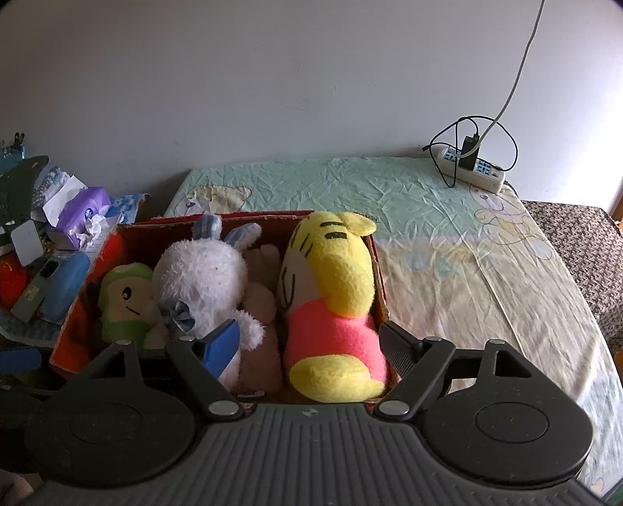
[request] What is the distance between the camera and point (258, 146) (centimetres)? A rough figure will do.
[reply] 62 centimetres
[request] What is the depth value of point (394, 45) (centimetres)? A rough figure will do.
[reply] 46 centimetres
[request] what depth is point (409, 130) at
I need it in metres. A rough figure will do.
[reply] 0.60 metres
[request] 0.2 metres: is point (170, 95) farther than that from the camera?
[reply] yes
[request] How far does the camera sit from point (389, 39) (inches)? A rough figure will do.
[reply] 18 inches
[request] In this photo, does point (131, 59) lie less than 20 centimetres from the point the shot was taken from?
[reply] no
